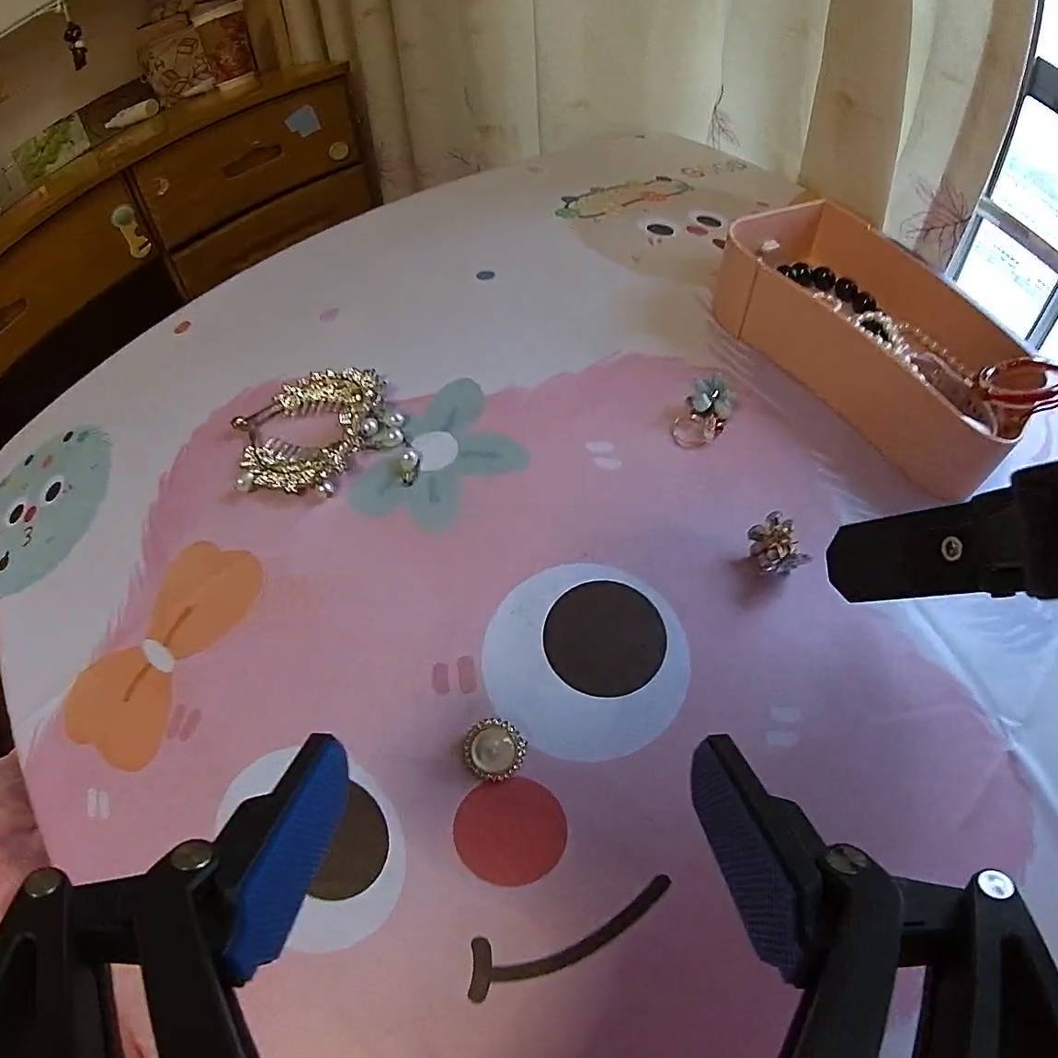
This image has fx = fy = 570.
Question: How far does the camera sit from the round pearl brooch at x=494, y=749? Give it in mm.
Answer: It's about 171 mm away.

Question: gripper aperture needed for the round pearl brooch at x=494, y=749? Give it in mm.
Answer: Just about 20 mm.

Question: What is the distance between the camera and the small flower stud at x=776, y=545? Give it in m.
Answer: Depth: 0.185 m.

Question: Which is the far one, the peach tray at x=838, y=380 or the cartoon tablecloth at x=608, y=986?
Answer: I think the peach tray.

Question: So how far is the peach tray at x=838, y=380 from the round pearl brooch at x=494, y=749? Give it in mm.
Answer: Around 219 mm.

